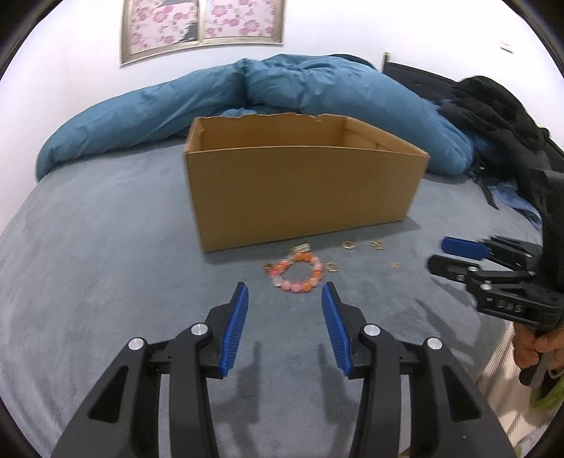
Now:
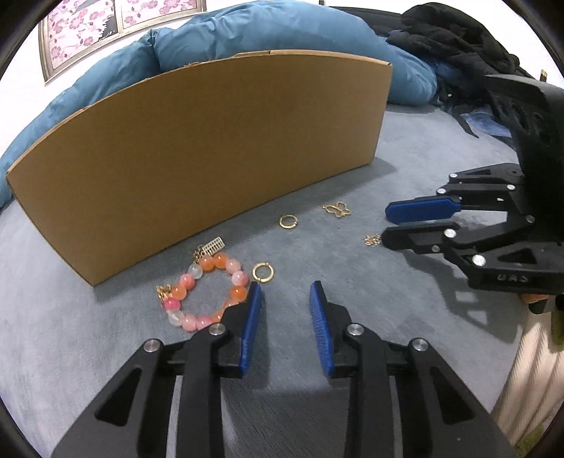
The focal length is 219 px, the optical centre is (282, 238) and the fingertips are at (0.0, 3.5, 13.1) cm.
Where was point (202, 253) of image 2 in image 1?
[294, 250]
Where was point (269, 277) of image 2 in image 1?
[336, 270]
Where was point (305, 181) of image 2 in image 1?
[358, 224]
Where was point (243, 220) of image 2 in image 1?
[318, 238]
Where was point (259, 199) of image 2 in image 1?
[331, 228]
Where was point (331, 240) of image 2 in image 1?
[373, 260]
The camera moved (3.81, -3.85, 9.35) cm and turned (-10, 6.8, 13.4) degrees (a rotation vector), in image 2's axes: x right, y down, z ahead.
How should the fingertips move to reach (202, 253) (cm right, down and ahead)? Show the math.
In image 1: (294, 250)
Lens distortion: too large to triangulate
Depth by eye ≈ 14.2 cm
Right of the camera ≈ -5.5 cm
Down from the camera ≈ 1.0 cm
Offset = (right, down, depth) − fingertips = (-5.5, 1.0, 14.2) − (0.0, 3.5, 13.1) = (-5.5, -2.5, 1.1) cm
Would the fingertips close on that exact spot? no
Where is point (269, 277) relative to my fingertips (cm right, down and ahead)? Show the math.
In image 1: (336, 270)
Lens distortion: small
Corrected for the turn = (336, 270) rotated by (10, -6.8, -13.4) degrees = (310, 222)
Shift in y = 222 − 277 = -55 px
Pixels from centre = 222 − 238 = -16 px
Depth = (focal length × move down − pixels from centre × move ahead) ÷ shift = (219 × (-3.85) − (-16) × 9.35) ÷ (-55) = (-843.15 − (-149.6)) ÷ (-55) = -693.55 ÷ (-55) = 12.6 cm
Right of the camera = (x − centre x) × depth ÷ focal length = (269 − 282) × 12.6 ÷ 219 = -0.7 cm
Down from the camera = (y − centre y) × depth ÷ focal length = (277 − 238) × 12.6 ÷ 219 = 2.2 cm
Offset = (right, down, depth) − fingertips = (-0.7, 2.2, 12.6) − (0.0, 3.5, 13.1) = (-0.7, -1.3, -0.5) cm
Would the fingertips close on that exact spot? maybe
